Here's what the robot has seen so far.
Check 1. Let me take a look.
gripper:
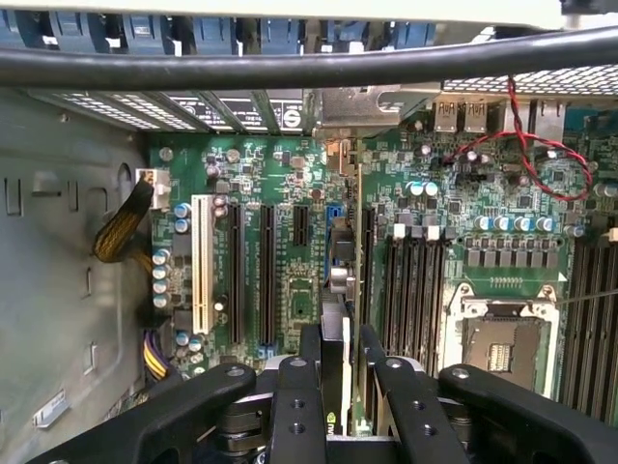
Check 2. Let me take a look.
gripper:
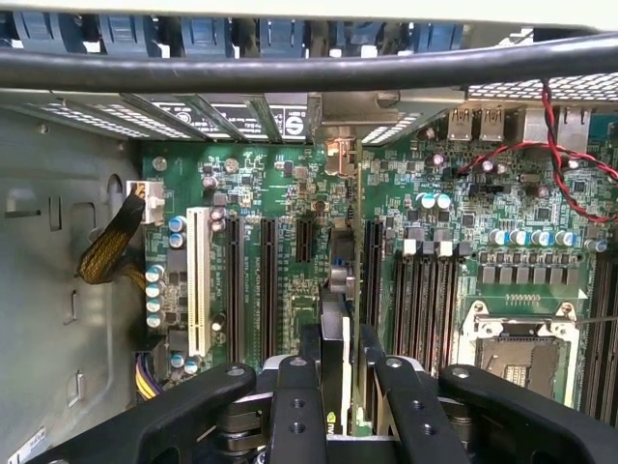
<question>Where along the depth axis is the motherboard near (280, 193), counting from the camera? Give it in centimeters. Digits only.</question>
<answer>22.4</answer>
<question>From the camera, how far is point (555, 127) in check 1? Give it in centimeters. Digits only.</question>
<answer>20.9</answer>
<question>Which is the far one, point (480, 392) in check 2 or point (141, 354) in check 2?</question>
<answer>point (141, 354) in check 2</answer>
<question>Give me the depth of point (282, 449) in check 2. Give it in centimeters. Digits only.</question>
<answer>7.0</answer>
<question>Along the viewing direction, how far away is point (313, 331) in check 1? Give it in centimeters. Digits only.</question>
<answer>14.6</answer>
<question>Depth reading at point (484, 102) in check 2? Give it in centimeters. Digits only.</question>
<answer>18.6</answer>
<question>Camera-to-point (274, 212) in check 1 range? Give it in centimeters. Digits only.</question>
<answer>23.8</answer>
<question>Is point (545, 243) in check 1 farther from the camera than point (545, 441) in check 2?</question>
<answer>yes</answer>
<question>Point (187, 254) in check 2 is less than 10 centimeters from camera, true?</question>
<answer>no</answer>
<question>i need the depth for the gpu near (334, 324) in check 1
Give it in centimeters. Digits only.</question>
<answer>14.3</answer>
